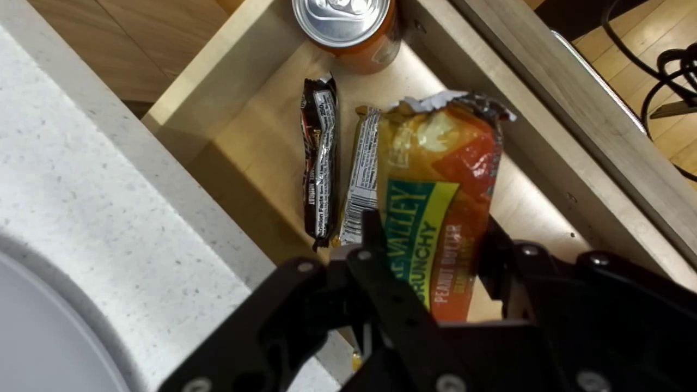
Swiping on a touchscreen showing this image from the dark-wrapped bar located at (319, 157) straight over to the orange-and-green granola bar located at (452, 157), would the swipe go left or right?
1: left
2: right
2
Looking from the camera, where would a wedge on the dark-wrapped bar located at (319, 157) stop it from drifting sideways into the orange-and-green granola bar located at (452, 157), left or right?
1: left
2: right
2
If both were identical tools, which would look larger to this wrist camera, the orange-and-green granola bar located at (452, 157) or the dark-wrapped bar located at (319, 157)?
1: the dark-wrapped bar
2: the orange-and-green granola bar
2
